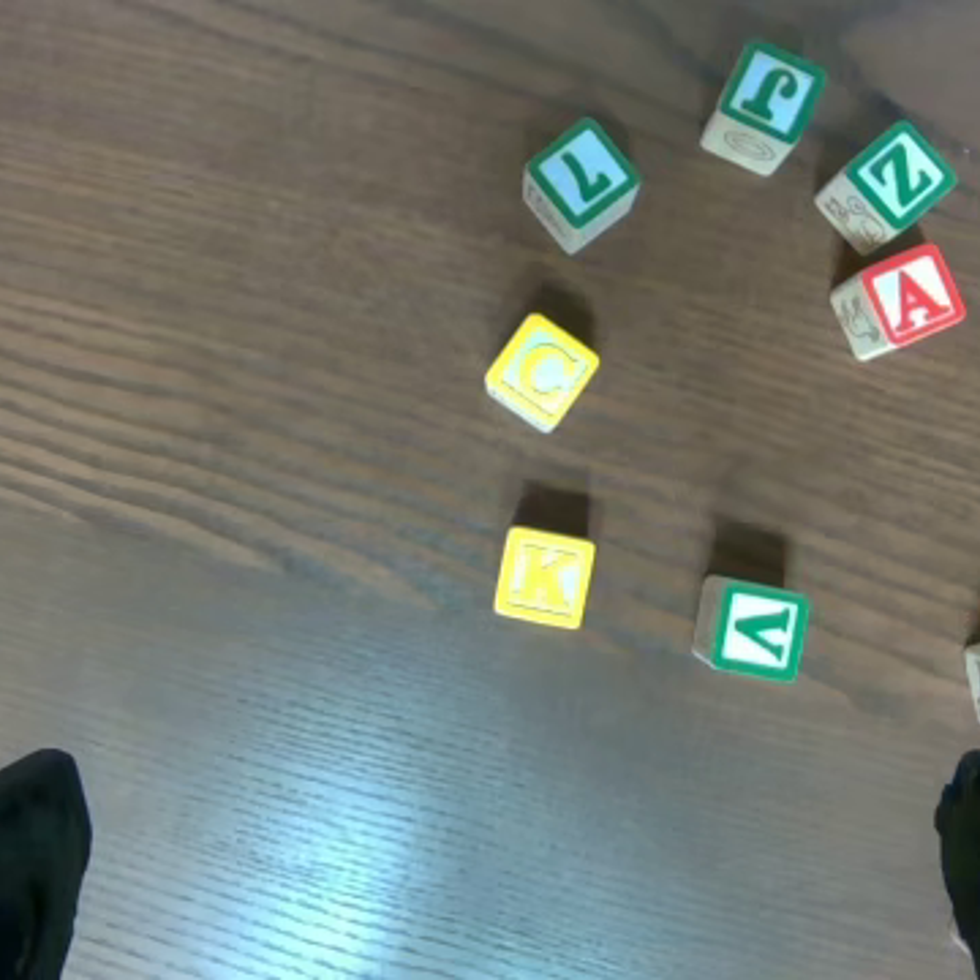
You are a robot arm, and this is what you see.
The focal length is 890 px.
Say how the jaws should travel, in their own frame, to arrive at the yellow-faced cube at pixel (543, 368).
13 millimetres right; 24 millimetres down; 221 millimetres forward
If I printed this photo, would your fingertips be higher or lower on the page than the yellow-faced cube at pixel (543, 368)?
Lower
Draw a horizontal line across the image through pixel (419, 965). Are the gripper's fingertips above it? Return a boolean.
True
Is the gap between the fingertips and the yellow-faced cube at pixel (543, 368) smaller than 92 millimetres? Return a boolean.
False
